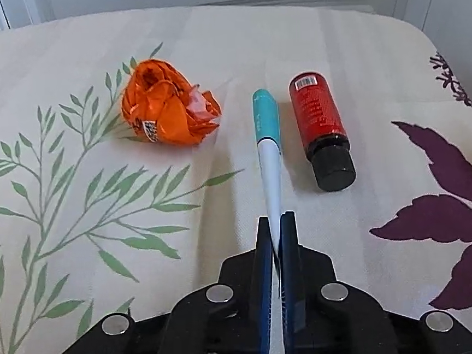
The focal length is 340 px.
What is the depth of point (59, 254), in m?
0.131
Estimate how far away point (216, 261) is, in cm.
13.7
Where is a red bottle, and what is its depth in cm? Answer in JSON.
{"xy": [320, 128], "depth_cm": 16.8}
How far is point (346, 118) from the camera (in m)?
0.201
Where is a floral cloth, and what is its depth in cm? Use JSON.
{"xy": [2, 212], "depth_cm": 14.1}
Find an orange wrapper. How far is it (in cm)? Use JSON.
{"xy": [163, 106], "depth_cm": 16.3}
